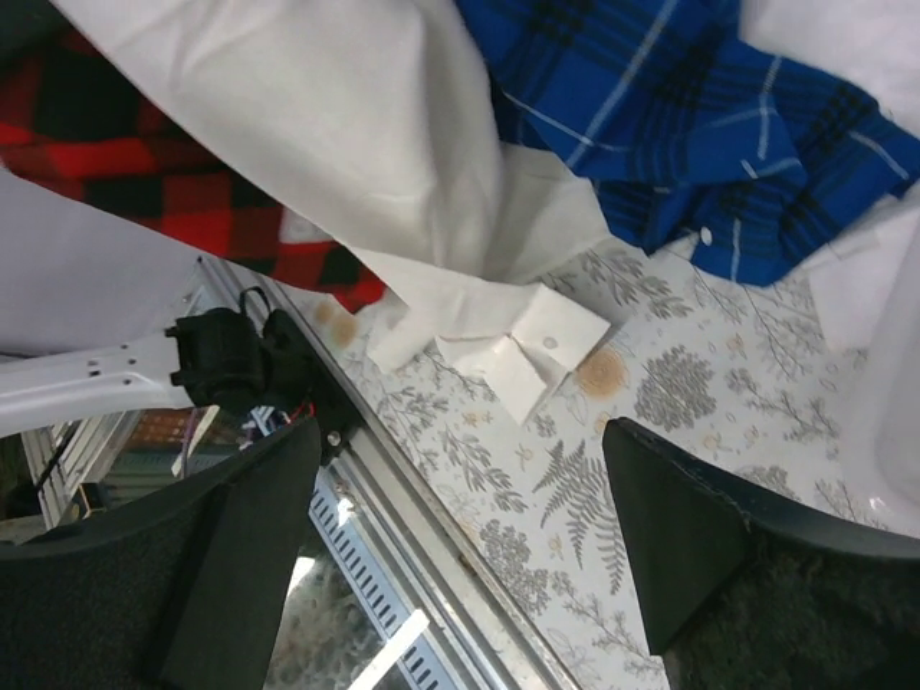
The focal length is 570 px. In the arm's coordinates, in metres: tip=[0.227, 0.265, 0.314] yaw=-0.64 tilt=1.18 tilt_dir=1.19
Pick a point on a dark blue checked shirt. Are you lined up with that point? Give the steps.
Dark blue checked shirt: pixel (707, 135)
Going straight down, the gripper lands at: (696, 461)
Offset right in the picture: about 0.042 m
Offset up in the picture: about 0.200 m
Picture right, in the arm's axes = (cos(yaw), sin(yaw)) = (cos(-0.64), sin(-0.64)) = (0.802, -0.597)
Picture up, in the arm's axes = (-sin(yaw), cos(yaw)) = (0.597, 0.802)
Move = offset right * picture right + offset up * picture up = 0.042 * (0.802, -0.597) + 0.200 * (0.597, 0.802) = (0.153, 0.135) m
Target = tip + move = (0.227, 0.265) + (0.153, 0.135) = (0.380, 0.400) m
Length of the move = sqrt(0.153^2 + 0.135^2) = 0.204 m
Lined up (within 0.02 m)? 0.204 >= 0.02, so no
